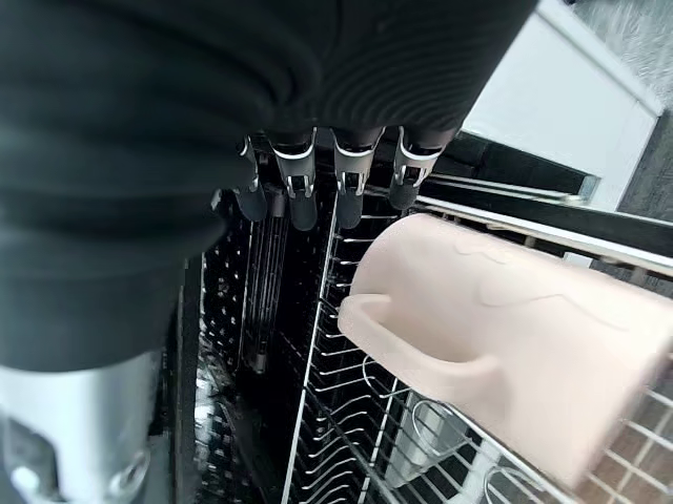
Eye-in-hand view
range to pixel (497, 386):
13.3 centimetres
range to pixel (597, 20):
48.6 centimetres
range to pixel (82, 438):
6.9 centimetres
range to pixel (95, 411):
6.6 centimetres
